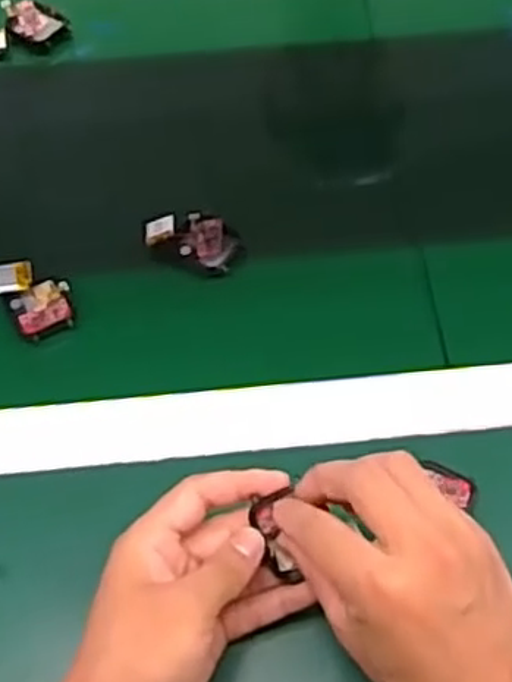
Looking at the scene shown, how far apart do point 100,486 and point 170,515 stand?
9.8 centimetres

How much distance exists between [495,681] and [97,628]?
170 mm

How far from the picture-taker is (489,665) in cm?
36.2

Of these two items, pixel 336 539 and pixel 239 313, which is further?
pixel 239 313

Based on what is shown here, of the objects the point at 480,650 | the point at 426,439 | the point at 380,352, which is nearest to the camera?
the point at 480,650

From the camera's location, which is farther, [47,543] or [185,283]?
[185,283]

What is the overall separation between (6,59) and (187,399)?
323mm

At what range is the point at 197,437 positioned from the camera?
52.0 centimetres

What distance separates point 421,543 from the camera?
1.178 ft

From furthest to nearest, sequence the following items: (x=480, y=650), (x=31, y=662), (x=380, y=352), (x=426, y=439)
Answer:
(x=380, y=352) > (x=426, y=439) > (x=31, y=662) > (x=480, y=650)

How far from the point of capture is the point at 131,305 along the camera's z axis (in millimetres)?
562

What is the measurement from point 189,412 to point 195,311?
0.066 m

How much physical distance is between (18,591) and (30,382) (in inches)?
5.17

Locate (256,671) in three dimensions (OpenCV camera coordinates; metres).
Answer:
(0.000, 0.161, 0.436)

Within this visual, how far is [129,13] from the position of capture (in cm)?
71.3

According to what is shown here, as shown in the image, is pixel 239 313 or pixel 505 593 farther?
pixel 239 313

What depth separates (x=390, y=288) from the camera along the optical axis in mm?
567

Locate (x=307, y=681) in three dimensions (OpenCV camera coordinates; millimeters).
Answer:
(25, 165, 433)

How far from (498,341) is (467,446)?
0.361 m

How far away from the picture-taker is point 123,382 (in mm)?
555

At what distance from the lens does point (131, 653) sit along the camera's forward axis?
0.376 metres

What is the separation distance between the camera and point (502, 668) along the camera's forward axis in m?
0.365

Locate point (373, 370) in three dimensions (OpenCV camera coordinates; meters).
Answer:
(0.073, 0.019, 0.562)
